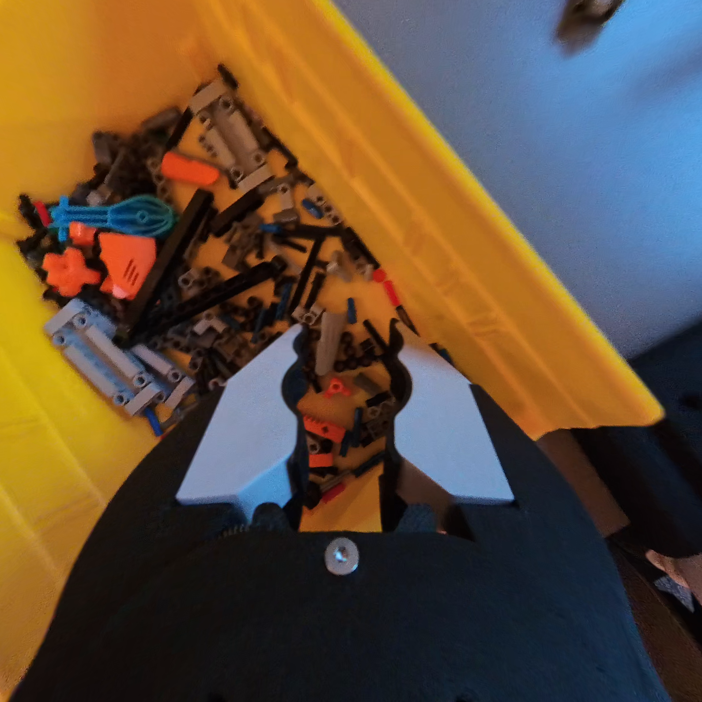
The real-world distance between the orange panel at (x=129, y=262) and the long black beam at (x=171, y=258) is approximately 0.9 in.
From the look of it, the surface at (x=99, y=378) is 6.9 in from the camera.
For the surface at (x=385, y=97) versus the orange panel at (x=129, y=262), the deeper object is the orange panel at (x=129, y=262).
Measured from the camera, the long black beam at (x=171, y=258) is 6.9 in away.
The surface at (x=99, y=378) and the small orange connector at (x=335, y=387) sit about 5.5 in from each other.
Relative to the camera, the orange toothed bar at (x=323, y=427) sits at a depth of 7.1 in.
